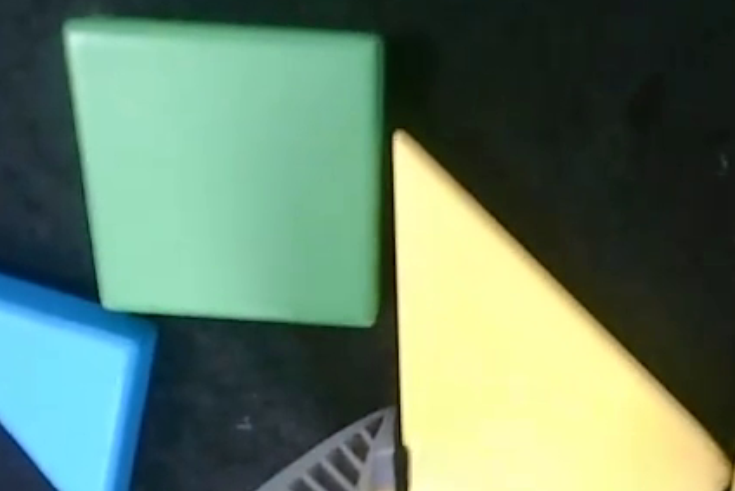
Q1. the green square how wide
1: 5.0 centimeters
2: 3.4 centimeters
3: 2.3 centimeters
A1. 2

